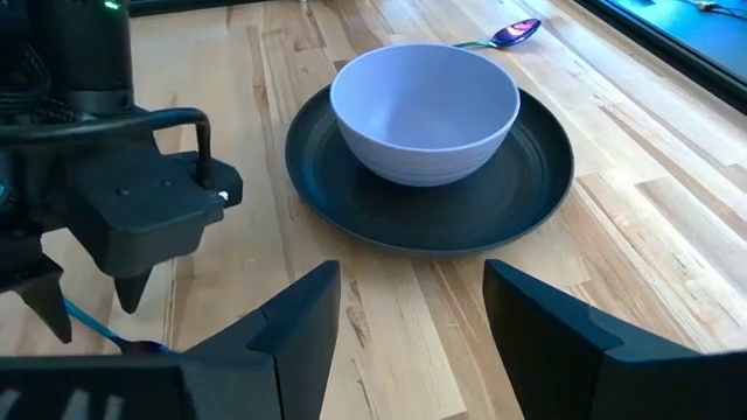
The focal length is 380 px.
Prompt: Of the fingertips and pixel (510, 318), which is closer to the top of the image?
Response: The fingertips are closer to the top edge than pixel (510, 318).

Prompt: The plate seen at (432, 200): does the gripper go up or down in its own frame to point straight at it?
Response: Move down.

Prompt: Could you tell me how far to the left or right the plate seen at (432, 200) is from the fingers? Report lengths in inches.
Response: Maybe 1.3 inches right.

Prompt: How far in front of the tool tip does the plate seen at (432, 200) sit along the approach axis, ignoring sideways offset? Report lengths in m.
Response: 0.220 metres forward.

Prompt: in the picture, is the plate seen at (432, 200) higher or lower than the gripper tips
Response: The plate seen at (432, 200) is higher in the picture.

